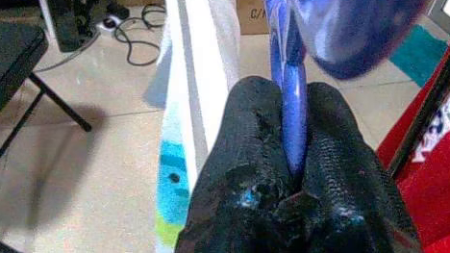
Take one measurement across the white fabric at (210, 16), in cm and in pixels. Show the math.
Physical size ≈ 3.0 cm
Edges: (166, 18), (235, 16)
Size in the image = √((235 - 166)² + (18 - 16)²) = 69 px
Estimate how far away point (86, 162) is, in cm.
111.3
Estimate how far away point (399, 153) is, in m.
0.65
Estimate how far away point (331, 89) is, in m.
0.08
